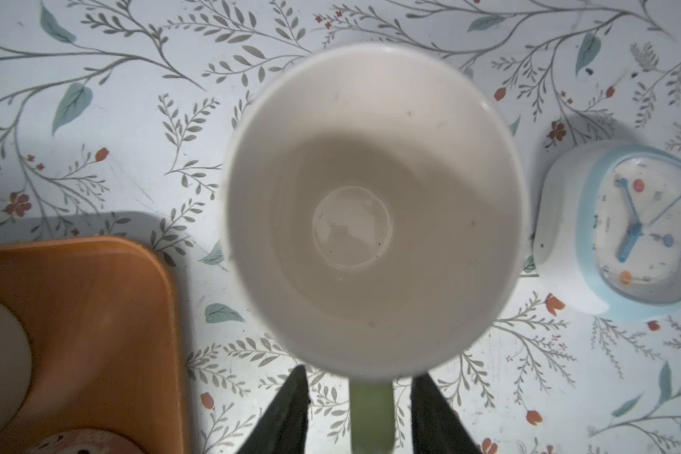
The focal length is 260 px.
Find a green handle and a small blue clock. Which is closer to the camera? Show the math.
Green handle: at (372, 420), depth ~ 7.7 cm
Small blue clock: at (632, 227), depth ~ 16.0 cm
Compare the depths: 7.7 < 16.0
Closer: green handle
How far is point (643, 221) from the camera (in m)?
0.16
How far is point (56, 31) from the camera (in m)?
0.16
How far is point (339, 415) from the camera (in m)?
0.17
